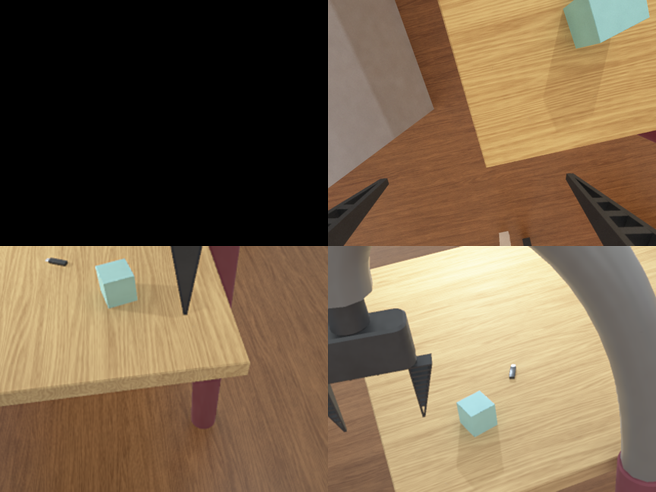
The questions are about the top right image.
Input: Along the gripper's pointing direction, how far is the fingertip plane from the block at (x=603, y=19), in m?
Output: Depth-wise, along the approach, the block at (x=603, y=19) lies in front of the fingers by 0.094 meters.
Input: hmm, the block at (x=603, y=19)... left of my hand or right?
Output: For alignment with the block at (x=603, y=19), the direction of travel is right.
